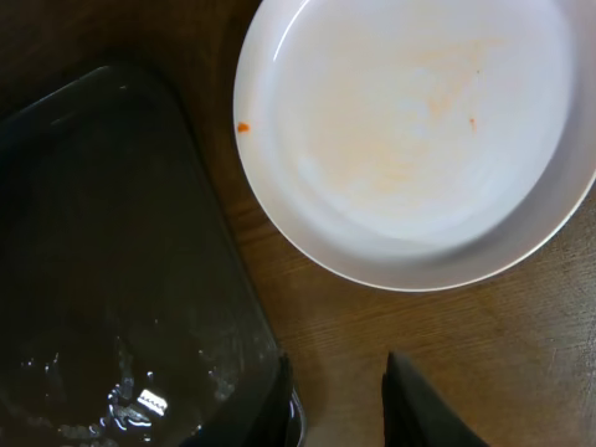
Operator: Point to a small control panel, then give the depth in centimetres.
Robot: not visible
Operator: Has the top plate @ (424,137) got more than 40 centimeters of space between it and the camera? Reply YES or NO.
Robot: NO
Operator: Depth-wise, which is further back, the spot at (550,204) or the spot at (220,96)?
Robot: the spot at (220,96)
Operator: Any idea how far the spot at (311,286) is from the spot at (147,116) in centimetres?
Robot: approximately 15.8 centimeters
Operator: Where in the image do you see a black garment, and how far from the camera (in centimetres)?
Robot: not in the image
